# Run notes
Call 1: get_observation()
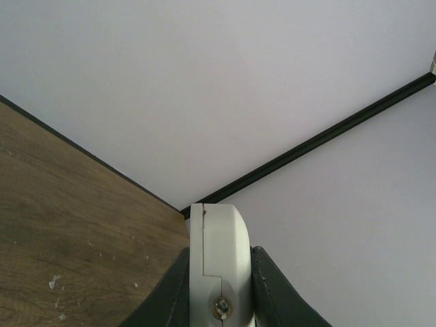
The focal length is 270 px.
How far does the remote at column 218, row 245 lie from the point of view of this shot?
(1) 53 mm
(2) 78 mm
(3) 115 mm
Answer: (2)
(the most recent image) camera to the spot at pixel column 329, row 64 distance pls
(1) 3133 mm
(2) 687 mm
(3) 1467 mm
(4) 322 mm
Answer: (2)
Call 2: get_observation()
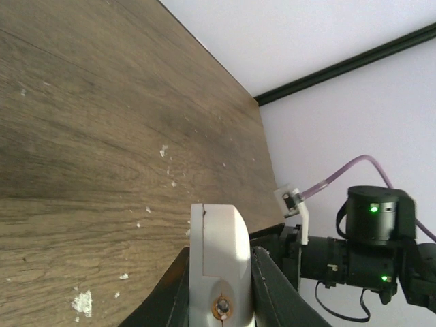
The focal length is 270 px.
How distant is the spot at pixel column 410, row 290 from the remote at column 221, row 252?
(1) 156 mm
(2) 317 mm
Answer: (2)
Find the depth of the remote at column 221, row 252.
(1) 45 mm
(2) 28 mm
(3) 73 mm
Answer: (3)
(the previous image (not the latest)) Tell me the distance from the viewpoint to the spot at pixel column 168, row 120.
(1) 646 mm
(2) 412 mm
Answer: (1)
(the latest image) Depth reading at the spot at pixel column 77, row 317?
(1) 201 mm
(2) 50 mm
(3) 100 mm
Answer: (1)
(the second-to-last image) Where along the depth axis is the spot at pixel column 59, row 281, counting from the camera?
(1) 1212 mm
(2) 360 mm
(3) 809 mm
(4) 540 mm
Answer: (2)
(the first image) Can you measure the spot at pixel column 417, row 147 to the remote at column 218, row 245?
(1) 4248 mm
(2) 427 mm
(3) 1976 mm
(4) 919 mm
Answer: (4)
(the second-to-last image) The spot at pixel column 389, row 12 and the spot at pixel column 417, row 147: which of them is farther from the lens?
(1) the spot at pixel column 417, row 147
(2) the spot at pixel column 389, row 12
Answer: (1)
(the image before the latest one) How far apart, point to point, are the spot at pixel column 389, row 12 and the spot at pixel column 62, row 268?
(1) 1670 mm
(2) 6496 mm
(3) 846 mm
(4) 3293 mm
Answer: (3)
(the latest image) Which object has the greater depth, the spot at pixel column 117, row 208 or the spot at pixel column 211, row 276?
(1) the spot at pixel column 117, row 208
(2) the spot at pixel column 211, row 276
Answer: (1)
